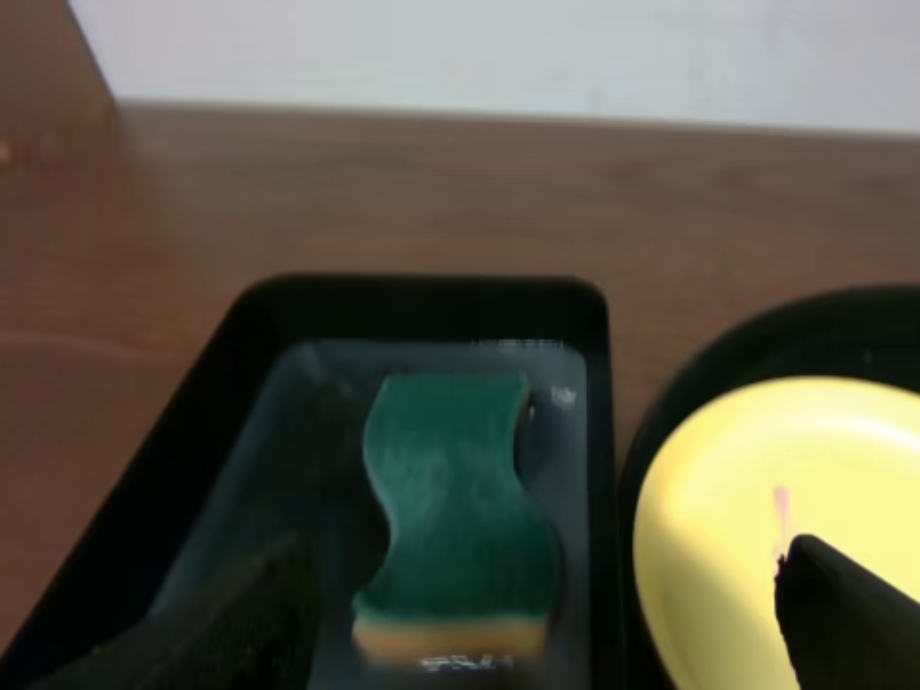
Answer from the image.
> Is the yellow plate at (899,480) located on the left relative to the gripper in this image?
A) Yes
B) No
B
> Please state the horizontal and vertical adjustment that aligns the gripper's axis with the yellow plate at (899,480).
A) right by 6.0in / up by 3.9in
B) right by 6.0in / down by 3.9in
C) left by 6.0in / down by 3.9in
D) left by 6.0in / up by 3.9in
B
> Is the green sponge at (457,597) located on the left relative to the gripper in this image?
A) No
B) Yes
B
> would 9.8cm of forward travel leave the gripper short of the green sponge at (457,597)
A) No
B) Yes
A
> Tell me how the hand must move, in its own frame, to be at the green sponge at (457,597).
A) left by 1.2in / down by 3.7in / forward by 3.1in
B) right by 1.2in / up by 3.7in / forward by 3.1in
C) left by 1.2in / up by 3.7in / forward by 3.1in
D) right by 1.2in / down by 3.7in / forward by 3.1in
A
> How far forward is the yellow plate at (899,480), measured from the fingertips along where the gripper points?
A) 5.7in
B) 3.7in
A
